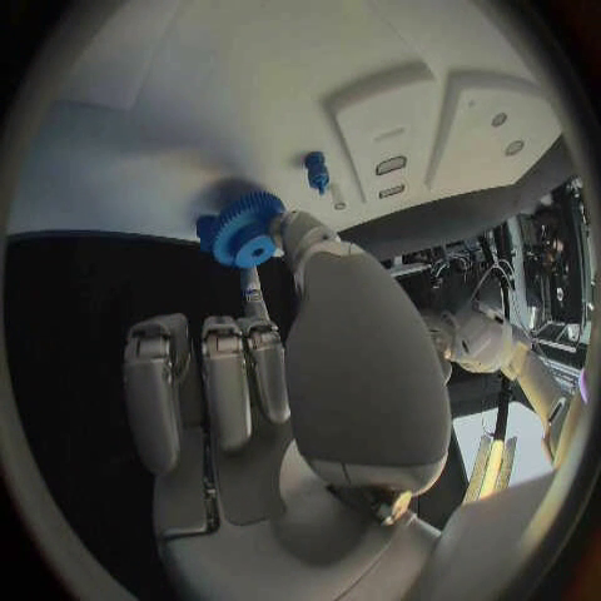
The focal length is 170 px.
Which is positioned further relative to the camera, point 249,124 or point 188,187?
point 188,187

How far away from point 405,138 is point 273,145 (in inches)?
3.11

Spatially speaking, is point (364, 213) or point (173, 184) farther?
point (364, 213)

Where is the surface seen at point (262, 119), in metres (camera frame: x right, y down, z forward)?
(-0.017, -0.070, 0.063)

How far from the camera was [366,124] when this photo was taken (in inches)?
2.54

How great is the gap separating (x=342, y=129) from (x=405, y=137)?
0.04 metres

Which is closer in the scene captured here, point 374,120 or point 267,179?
point 374,120

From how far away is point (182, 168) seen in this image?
73 millimetres

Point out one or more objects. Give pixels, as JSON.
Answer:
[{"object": "blue gear", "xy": [241, 231]}]

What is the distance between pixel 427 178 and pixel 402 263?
4.830ft

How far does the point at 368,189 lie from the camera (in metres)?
0.12

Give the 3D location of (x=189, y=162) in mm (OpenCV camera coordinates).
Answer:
(-60, -62, 71)

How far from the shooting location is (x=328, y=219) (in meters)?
0.19

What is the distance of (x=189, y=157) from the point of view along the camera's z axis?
0.224 feet

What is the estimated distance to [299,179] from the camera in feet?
0.38

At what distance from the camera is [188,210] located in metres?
0.11

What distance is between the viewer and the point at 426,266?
1.18 metres

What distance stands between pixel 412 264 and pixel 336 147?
152.9 centimetres
